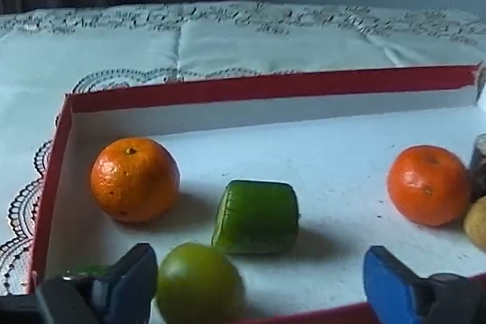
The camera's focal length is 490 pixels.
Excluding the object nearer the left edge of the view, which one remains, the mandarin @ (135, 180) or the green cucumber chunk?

the green cucumber chunk

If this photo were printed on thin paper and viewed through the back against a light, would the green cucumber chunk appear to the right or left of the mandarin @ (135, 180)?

left

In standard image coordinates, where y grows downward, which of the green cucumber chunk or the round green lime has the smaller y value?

the green cucumber chunk

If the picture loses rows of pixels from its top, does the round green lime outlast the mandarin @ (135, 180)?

yes

